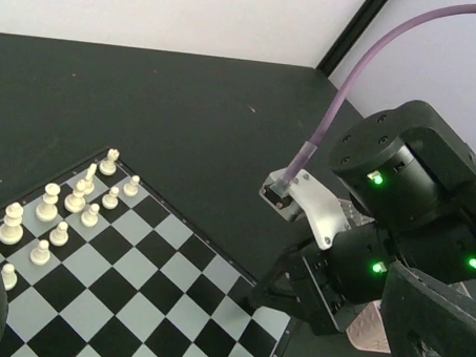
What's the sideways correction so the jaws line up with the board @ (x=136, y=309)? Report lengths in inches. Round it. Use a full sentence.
The horizontal offset in the image from the tool tip to the board @ (x=136, y=309) is 2 inches left.
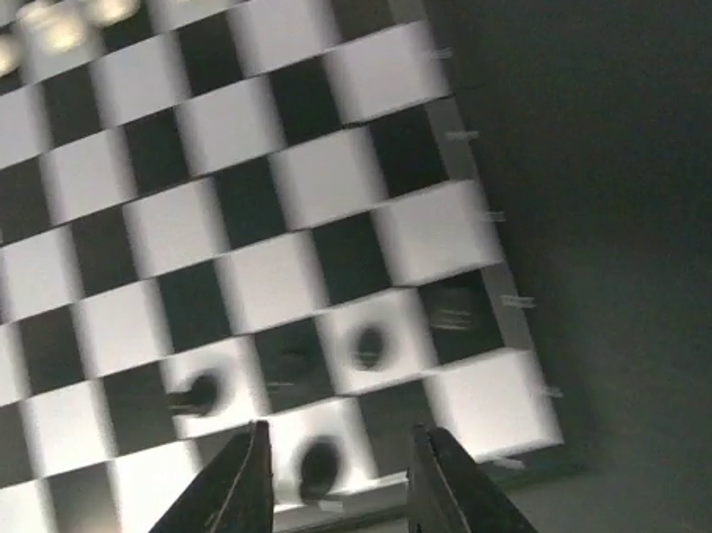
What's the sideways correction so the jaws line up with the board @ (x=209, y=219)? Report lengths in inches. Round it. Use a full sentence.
The horizontal offset in the image from the tool tip to the board @ (x=209, y=219) is 2 inches left.
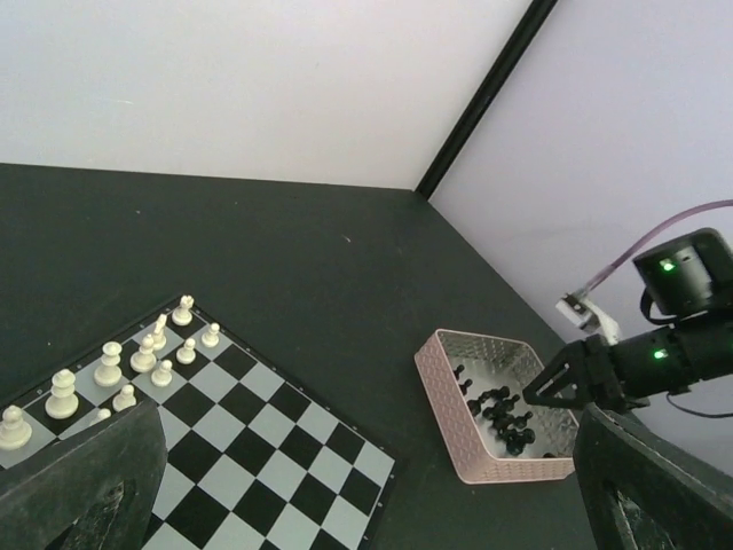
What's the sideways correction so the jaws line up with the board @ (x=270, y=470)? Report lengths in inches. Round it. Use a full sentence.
The horizontal offset in the image from the tool tip to the board @ (x=270, y=470) is 3 inches left.
